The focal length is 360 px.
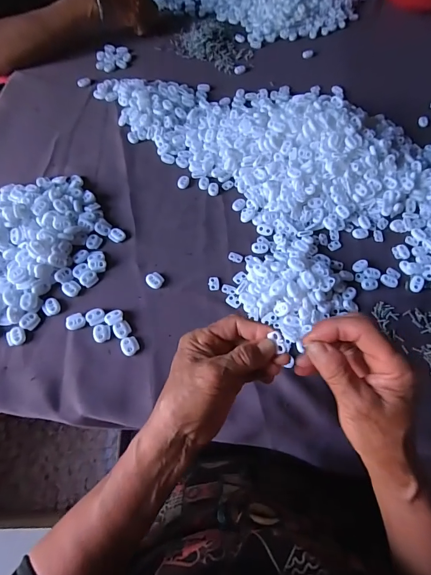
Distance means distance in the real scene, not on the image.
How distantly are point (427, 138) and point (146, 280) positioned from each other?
0.55m

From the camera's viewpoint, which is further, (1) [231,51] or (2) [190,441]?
(1) [231,51]

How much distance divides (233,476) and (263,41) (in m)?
0.79

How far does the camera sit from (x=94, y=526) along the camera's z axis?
0.872 feet

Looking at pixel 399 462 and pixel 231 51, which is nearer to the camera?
pixel 399 462

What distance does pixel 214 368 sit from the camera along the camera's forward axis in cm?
26.4

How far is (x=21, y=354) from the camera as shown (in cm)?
41.2

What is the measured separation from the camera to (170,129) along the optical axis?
1.896ft

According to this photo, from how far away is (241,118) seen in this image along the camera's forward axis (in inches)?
22.21

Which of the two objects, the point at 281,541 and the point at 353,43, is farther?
the point at 353,43

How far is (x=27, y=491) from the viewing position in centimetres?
80.4

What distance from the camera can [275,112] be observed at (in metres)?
0.56

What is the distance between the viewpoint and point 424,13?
2.735ft

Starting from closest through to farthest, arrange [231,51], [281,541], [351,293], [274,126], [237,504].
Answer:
[281,541]
[237,504]
[351,293]
[274,126]
[231,51]

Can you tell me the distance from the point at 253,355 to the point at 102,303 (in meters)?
0.24

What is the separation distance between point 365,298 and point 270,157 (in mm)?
248

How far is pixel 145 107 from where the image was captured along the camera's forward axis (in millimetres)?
593

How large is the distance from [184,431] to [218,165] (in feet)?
1.34

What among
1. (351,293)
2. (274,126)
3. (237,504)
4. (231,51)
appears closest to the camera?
(237,504)

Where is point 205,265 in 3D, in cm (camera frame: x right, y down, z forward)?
(-1.3, -3.0, 47.7)

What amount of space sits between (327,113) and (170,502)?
555mm

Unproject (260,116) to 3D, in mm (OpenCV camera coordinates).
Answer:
(70, -267, 558)

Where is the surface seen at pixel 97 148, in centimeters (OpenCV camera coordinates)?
(-18.7, -22.0, 56.6)
